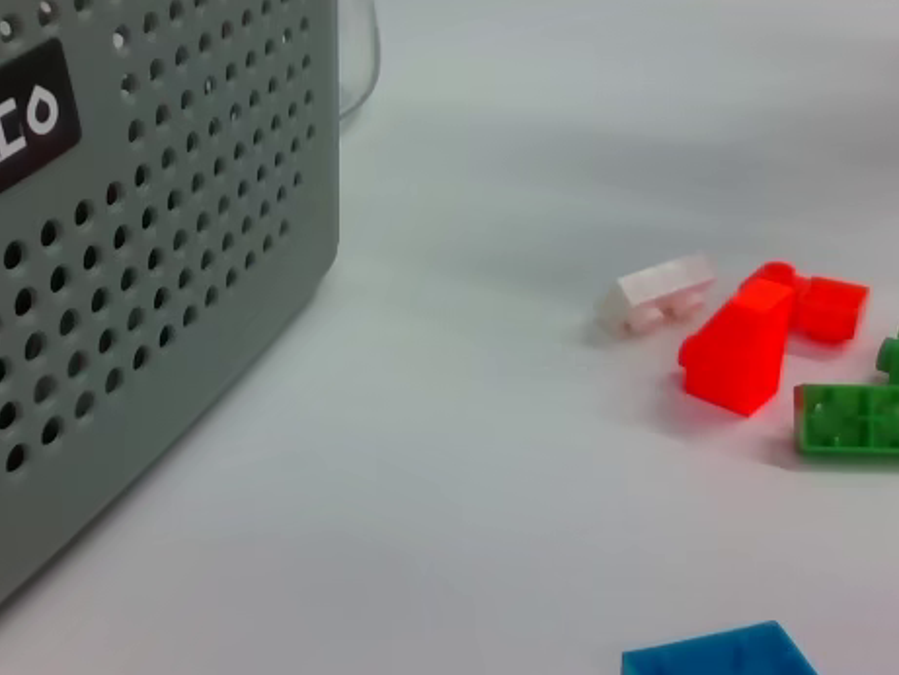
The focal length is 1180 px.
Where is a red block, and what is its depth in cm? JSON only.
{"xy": [730, 359], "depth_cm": 30.6}
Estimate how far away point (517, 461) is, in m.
0.297
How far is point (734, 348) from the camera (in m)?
0.303
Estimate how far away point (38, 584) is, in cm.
26.7
